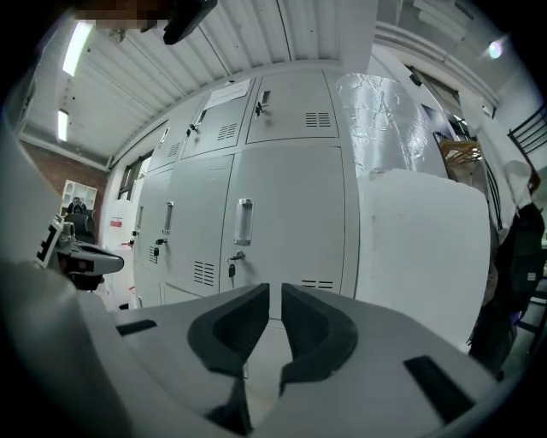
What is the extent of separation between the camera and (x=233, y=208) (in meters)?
0.32

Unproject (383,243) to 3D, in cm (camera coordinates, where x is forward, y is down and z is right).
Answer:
(22.7, 5.0, 23.2)

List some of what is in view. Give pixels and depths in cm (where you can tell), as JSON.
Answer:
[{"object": "white panel", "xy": [418, 249]}, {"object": "matching recessed grip", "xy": [243, 221], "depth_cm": 31.0}]

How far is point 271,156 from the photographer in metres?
0.32

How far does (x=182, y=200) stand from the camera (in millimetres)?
369

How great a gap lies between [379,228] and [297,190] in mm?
200

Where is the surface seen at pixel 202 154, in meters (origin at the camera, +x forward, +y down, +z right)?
(0.385, -0.226, -0.247)

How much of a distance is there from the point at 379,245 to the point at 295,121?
1.267 ft

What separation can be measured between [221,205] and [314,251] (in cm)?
25.9

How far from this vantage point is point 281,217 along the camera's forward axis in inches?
11.40

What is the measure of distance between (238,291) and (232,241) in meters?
0.23

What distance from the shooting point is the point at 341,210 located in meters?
0.26

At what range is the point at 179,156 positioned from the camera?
16.68 inches

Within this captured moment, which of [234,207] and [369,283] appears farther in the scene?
[234,207]

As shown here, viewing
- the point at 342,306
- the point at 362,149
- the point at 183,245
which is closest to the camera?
the point at 342,306

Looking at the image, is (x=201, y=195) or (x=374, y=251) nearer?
(x=374, y=251)

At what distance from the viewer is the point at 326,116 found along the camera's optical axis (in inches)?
11.80

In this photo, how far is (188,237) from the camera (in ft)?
1.12
